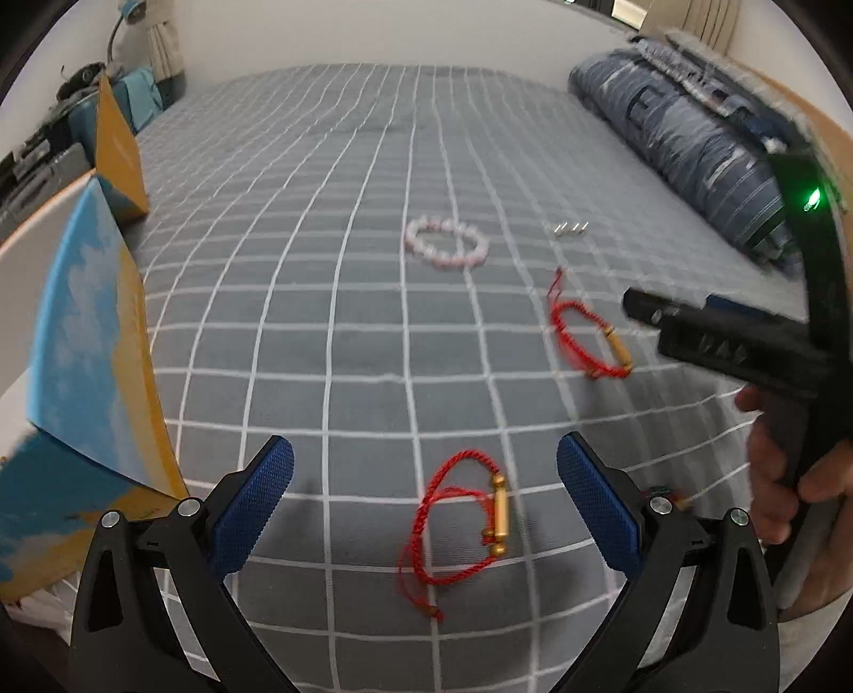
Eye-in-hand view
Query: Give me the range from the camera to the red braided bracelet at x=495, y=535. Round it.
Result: approximately 14 cm
